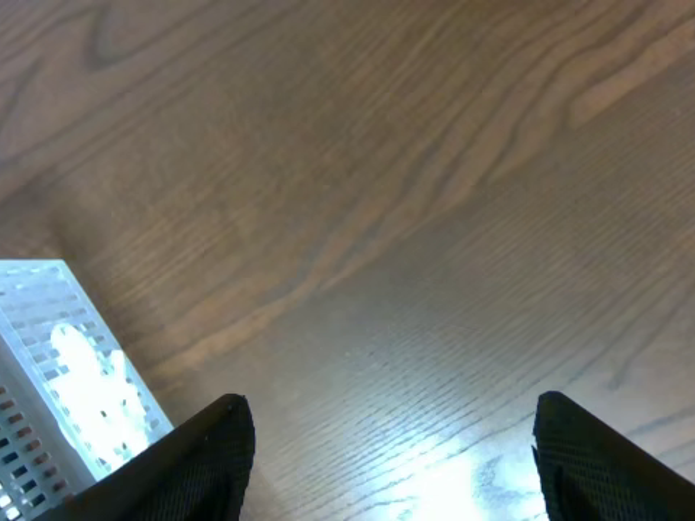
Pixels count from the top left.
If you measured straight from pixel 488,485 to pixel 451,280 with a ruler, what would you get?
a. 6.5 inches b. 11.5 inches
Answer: a
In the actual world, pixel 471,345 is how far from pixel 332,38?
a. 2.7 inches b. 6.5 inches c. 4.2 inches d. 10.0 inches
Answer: d
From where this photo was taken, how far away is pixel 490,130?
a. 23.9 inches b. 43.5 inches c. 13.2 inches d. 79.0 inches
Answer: c
